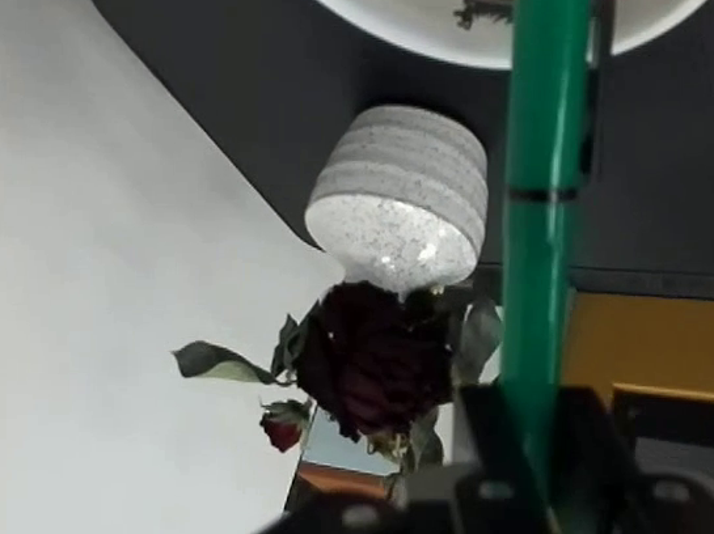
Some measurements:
What gripper opening do I need for the white vase (inches)?

about 2.8 inches

From the camera, how far is the white vase (inches)?

about 14.7 inches

How far is the pen from me, looking through this camera (inches)?

about 5.6 inches

